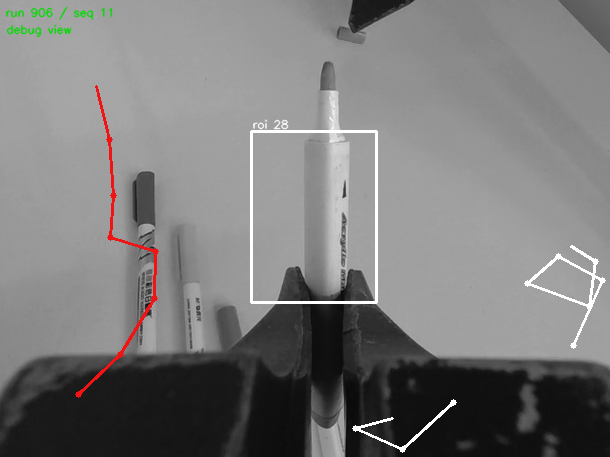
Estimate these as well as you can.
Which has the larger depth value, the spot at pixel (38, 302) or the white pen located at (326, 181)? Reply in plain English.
My answer is the spot at pixel (38, 302).

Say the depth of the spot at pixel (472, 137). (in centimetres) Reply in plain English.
Somewhere near 42.0 cm.

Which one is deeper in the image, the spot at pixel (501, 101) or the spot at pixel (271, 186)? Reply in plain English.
The farther one is the spot at pixel (501, 101).

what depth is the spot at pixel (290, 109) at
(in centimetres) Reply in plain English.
37.1 cm or so.

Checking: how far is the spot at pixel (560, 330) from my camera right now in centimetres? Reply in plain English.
Around 32.7 cm.

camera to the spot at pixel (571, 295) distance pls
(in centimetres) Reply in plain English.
That's 35.0 cm.

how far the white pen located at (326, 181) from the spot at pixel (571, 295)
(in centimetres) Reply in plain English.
About 34.4 cm apart.

